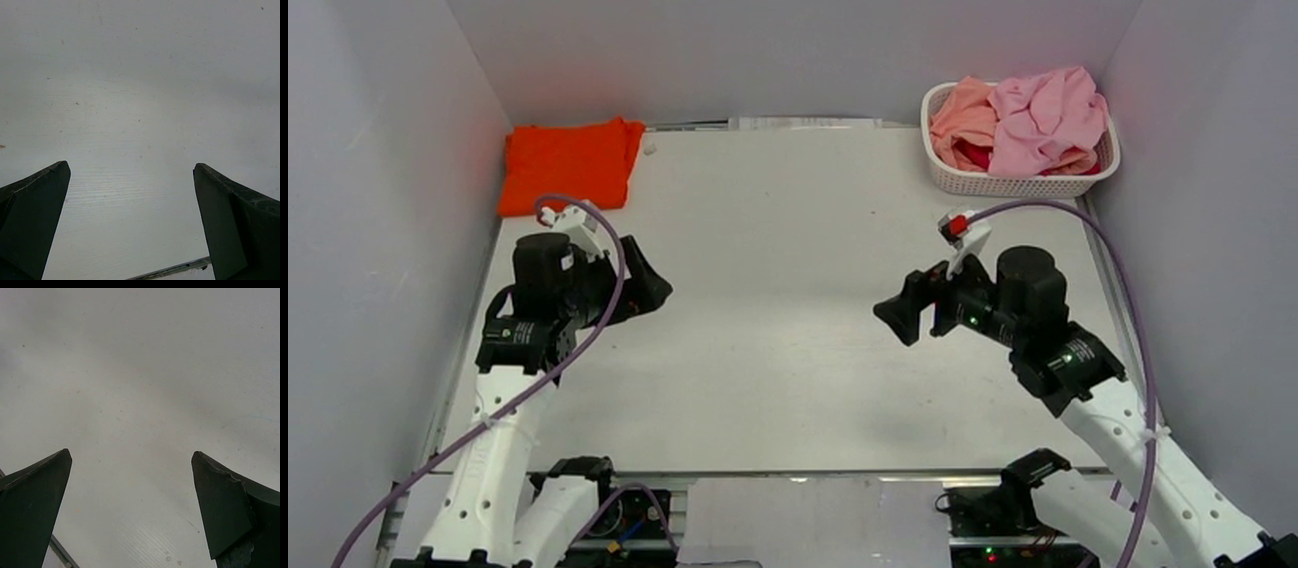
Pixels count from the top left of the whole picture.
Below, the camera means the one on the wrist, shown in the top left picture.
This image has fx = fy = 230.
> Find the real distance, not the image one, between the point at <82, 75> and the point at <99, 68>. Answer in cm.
Roughly 2.6 cm
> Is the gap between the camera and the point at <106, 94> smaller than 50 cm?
Yes
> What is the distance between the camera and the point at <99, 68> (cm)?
Roughly 32.3 cm
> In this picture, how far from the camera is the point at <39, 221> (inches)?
Roughly 4.3 in
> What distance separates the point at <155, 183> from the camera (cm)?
Roughly 36.6 cm
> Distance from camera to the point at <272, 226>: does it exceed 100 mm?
No
